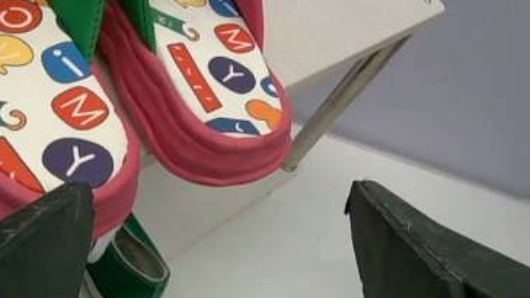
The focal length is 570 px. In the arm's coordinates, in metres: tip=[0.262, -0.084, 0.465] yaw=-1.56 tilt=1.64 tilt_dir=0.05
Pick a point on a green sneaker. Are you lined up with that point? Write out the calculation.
Green sneaker: pixel (127, 281)
Where the gripper would land if lowered vertically: below the picture
Gap right in the picture ≈ 0.051 m
Gap up in the picture ≈ 0.144 m
Picture right, in the arm's axes = (cos(yaw), sin(yaw)) = (cos(-1.56), sin(-1.56)) = (0.011, -1.000)
Picture up, in the arm's axes = (-sin(yaw), cos(yaw)) = (1.000, 0.011)
Move = gap right × picture right + gap up × picture up = 0.051 × (0.011, -1.000) + 0.144 × (1.000, 0.011) = (0.145, -0.049) m
Target = tip + move = (0.262, -0.084) + (0.145, -0.049) = (0.407, -0.133) m
Distance to move = √(0.145² + (-0.049)²) = 0.153 m
Lined up (within 0.02 m)? 0.153 ≥ 0.02, so no
